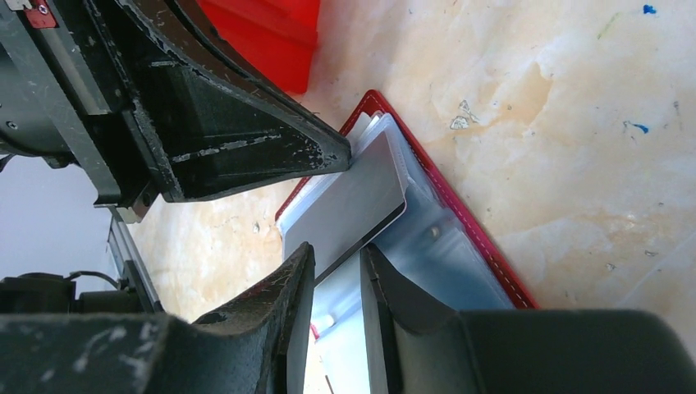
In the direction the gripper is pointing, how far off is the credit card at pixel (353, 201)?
2.7 cm
